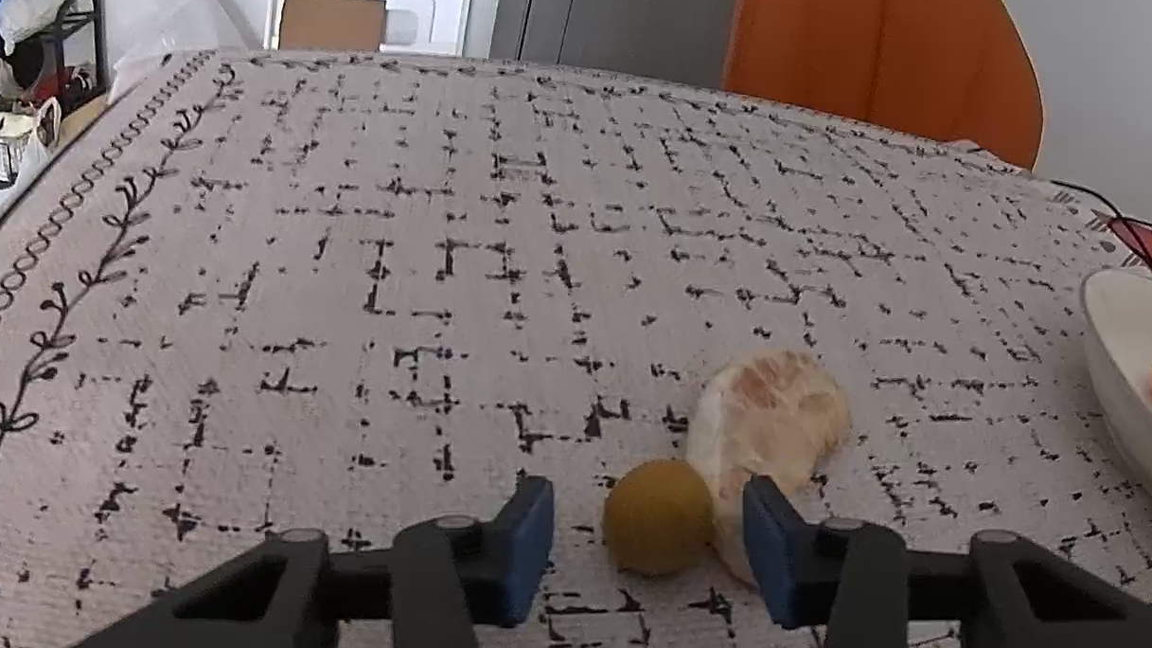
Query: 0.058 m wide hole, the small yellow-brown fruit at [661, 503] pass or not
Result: yep
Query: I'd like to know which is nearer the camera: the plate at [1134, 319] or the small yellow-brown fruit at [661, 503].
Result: the small yellow-brown fruit
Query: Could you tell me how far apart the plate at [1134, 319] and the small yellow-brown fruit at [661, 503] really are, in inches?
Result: 12.0 in
